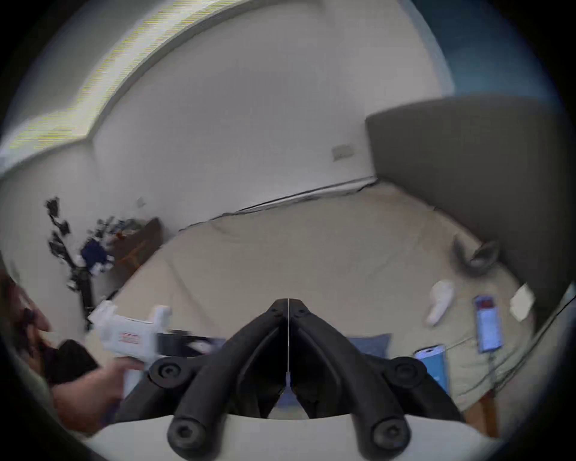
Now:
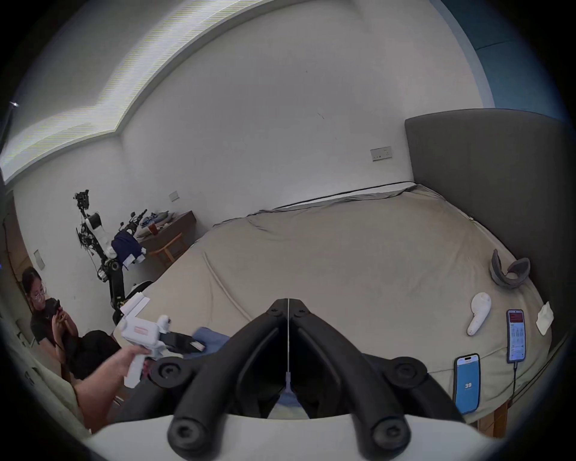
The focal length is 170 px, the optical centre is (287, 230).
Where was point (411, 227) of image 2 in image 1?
[370, 220]
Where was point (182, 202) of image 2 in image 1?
[148, 208]
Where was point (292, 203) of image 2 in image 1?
[254, 205]
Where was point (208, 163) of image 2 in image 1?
[172, 167]
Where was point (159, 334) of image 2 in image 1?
moved
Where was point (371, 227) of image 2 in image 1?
[330, 223]
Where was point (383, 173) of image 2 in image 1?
[344, 170]
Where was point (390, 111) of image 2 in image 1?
[351, 110]
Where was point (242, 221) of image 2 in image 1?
[206, 225]
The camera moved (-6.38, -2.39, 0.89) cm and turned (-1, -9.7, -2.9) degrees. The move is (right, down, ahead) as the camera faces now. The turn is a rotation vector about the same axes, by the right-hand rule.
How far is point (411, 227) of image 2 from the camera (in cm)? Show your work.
In image 1: (370, 220)
Lens distortion: too large to triangulate
Estimated depth ≈ 65.1 cm
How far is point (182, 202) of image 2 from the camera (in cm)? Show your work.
In image 1: (148, 208)
Lens distortion: too large to triangulate
Estimated depth ≈ 176.9 cm
